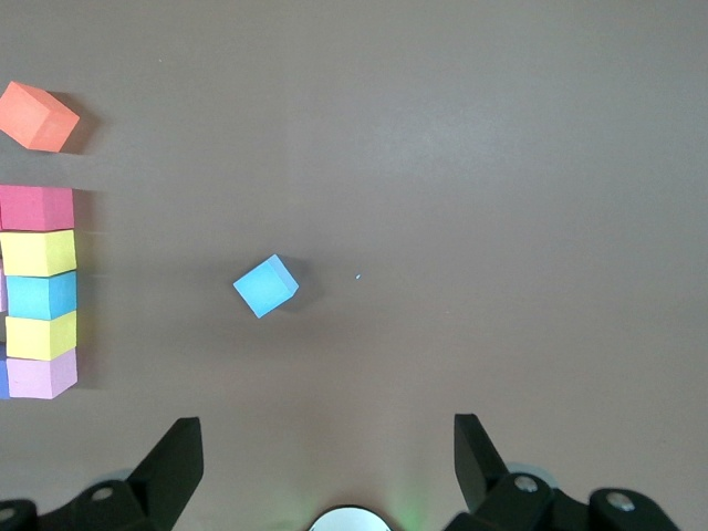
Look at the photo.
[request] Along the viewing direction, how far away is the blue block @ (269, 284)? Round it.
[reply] 59 cm
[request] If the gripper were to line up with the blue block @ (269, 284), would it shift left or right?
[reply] Left
